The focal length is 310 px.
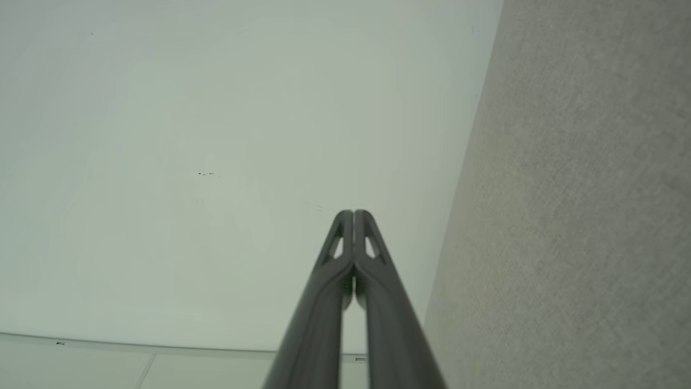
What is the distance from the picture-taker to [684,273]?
118mm

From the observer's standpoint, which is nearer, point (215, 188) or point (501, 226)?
point (501, 226)

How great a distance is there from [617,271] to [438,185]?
20.50 inches

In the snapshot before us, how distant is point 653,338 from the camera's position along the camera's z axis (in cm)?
13.1

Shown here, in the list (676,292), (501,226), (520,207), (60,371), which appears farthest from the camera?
(60,371)

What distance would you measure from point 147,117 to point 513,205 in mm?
687

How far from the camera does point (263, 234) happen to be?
787 mm

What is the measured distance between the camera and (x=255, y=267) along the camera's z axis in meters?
0.848

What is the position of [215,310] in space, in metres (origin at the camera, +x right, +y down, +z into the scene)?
(-0.382, 0.343, 0.888)

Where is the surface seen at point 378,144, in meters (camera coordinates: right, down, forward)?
(0.069, -0.103, 0.625)

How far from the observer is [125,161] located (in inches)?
27.09

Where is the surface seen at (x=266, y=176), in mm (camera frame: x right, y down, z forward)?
(-179, -42, 693)

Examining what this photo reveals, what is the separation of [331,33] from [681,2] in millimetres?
474

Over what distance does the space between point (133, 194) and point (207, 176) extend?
20.2 centimetres

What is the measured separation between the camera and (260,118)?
0.618 meters

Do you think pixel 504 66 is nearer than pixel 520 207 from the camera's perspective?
No

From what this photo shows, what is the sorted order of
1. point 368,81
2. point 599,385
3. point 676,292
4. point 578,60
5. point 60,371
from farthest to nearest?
point 60,371
point 368,81
point 578,60
point 599,385
point 676,292

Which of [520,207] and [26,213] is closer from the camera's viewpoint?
[520,207]

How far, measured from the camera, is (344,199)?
2.334ft

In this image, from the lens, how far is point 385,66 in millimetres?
542

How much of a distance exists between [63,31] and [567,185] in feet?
2.612

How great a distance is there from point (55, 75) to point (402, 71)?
0.670 meters

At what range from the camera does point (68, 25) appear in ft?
1.750
